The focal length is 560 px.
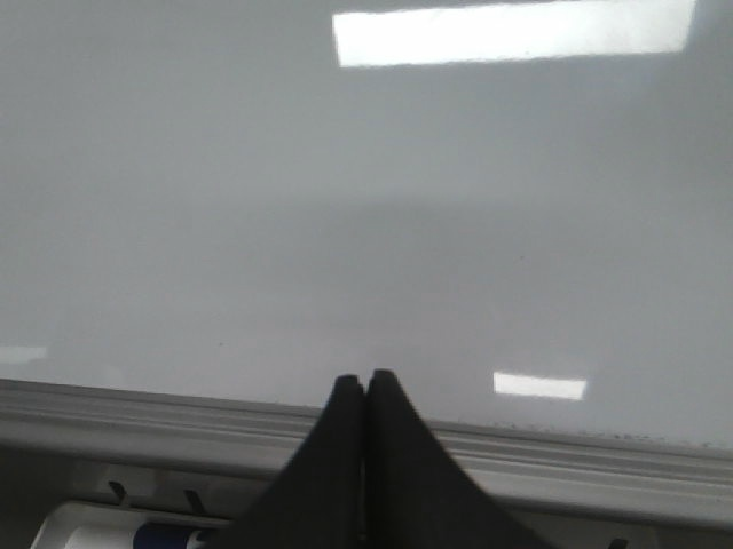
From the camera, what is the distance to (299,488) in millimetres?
73

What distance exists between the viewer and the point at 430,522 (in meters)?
0.066

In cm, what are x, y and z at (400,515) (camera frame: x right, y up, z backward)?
(0.4, -3.1, -6.8)

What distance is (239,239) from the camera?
258 millimetres

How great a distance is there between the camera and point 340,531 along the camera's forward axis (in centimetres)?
6.4

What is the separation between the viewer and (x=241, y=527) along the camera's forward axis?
6.5cm

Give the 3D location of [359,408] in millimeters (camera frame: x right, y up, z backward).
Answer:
(-2, -25, -96)

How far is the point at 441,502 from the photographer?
7.0 cm

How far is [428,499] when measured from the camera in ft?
0.233

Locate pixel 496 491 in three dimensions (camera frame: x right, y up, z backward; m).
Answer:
(0.050, -0.092, -0.227)

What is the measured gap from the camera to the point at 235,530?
2.53 inches

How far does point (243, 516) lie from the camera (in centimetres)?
6.8
